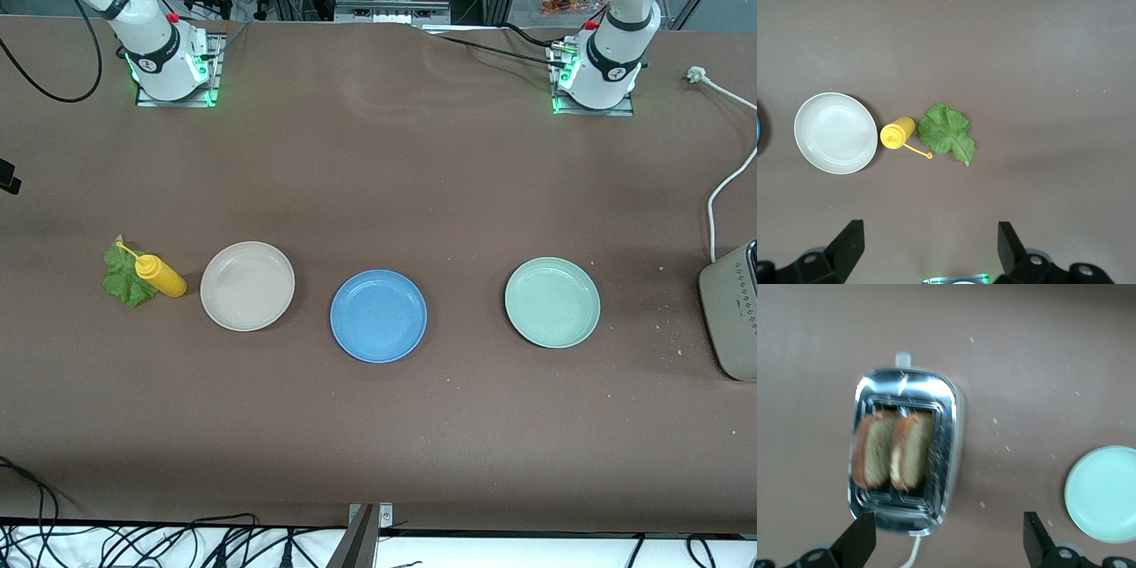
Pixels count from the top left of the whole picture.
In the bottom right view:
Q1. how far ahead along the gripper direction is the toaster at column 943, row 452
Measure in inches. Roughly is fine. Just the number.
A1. 8

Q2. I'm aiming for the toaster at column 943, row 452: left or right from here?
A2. left

